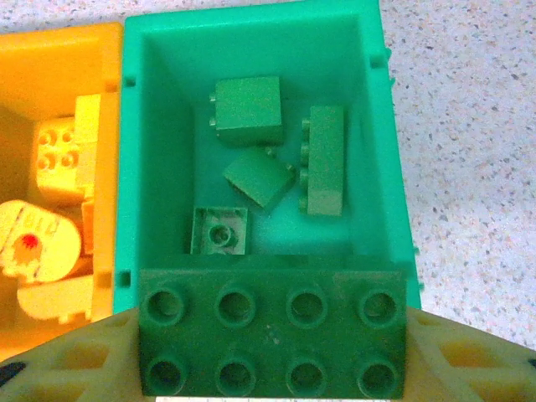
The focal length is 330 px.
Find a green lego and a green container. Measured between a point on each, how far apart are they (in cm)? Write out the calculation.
Green lego: pixel (235, 326), depth ≈ 7.5 cm
Green container: pixel (324, 49), depth ≈ 16.5 cm
Offset in the image plane ≈ 11.2 cm
Depth offset = 16.5 − 7.5 = 9.0 cm
Straight-line distance = √(offset in the image plane² + depth offset²) = √(11.2² + 9.0²) = 14.4 cm
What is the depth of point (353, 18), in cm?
14.8
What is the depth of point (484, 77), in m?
0.216
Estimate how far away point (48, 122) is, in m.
0.216
